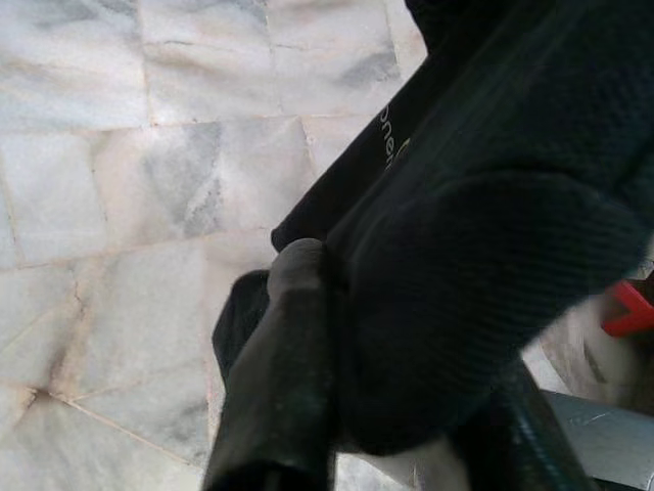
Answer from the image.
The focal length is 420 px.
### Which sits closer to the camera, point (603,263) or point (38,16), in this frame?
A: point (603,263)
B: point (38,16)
A

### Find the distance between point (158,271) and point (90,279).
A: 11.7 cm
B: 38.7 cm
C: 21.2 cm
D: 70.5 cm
A

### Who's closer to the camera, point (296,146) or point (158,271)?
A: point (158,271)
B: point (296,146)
A

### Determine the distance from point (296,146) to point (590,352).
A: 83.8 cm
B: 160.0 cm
A

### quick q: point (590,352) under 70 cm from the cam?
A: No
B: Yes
A

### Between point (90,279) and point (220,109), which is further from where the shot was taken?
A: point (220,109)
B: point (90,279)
A

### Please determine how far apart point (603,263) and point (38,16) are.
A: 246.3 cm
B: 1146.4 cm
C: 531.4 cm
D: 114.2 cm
D

